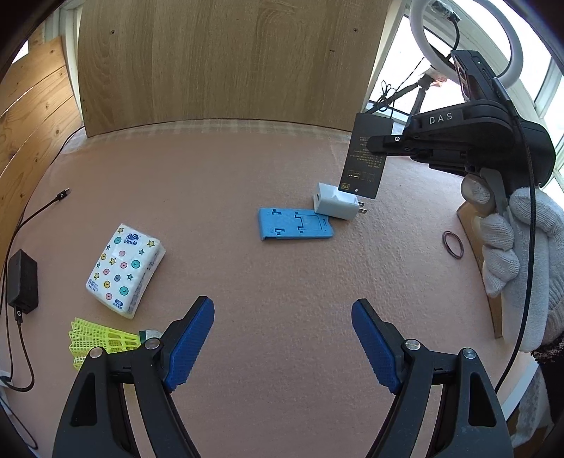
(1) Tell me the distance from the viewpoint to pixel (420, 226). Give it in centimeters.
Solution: 26.8 cm
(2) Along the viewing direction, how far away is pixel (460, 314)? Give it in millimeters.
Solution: 204 mm
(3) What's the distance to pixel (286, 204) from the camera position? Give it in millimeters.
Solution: 242 mm
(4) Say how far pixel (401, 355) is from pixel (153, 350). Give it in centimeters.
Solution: 9.4 cm
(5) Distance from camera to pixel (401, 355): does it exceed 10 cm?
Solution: nope
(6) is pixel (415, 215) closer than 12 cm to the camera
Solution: nope
